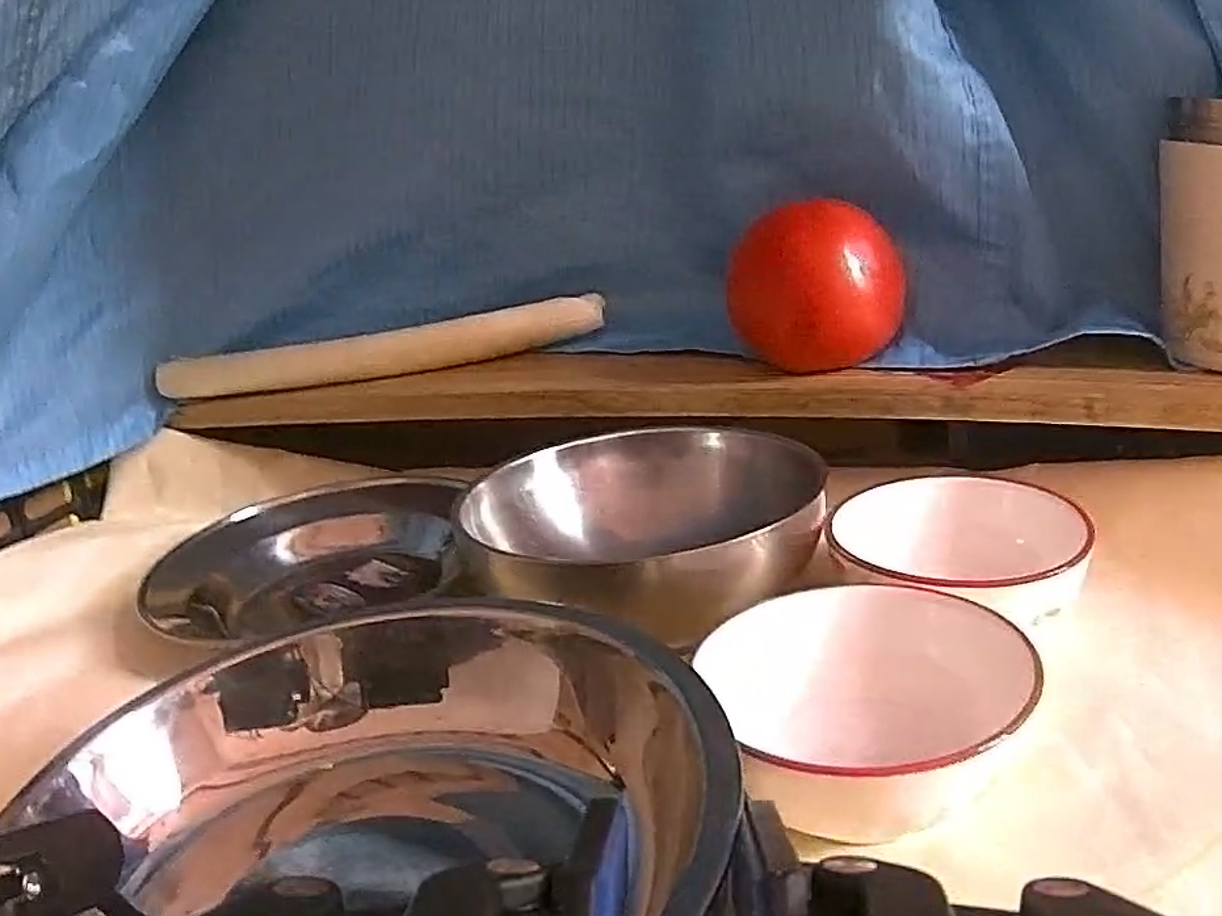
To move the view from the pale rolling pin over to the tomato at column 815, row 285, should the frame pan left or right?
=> right
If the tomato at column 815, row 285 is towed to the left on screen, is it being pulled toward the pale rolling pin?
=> yes
